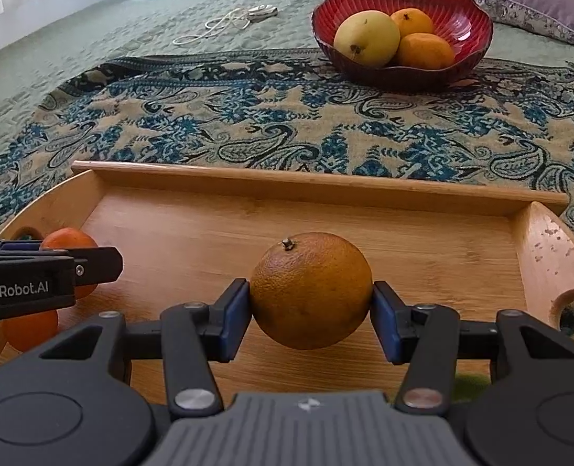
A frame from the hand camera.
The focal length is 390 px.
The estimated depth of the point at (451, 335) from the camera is 80 millimetres.
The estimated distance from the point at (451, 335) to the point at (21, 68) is 999 millimetres.
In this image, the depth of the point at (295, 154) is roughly 310 millimetres.
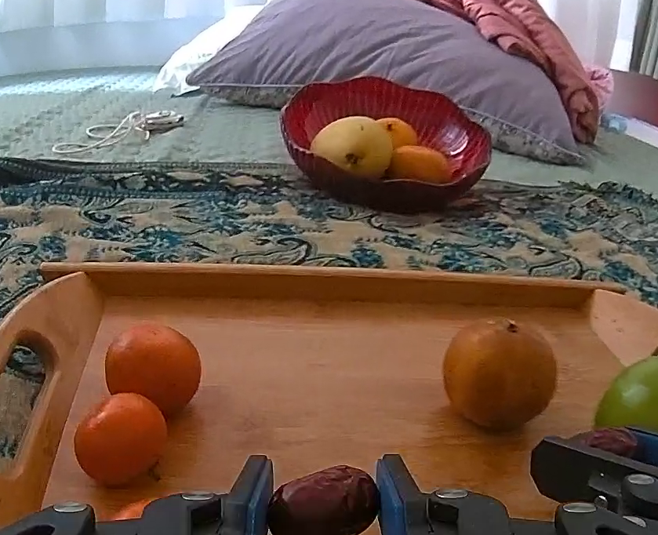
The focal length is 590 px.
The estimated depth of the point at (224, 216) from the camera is 465 millimetres.
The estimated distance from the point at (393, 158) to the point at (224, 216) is 187 millimetres.
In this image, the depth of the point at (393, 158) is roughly 563 millimetres.
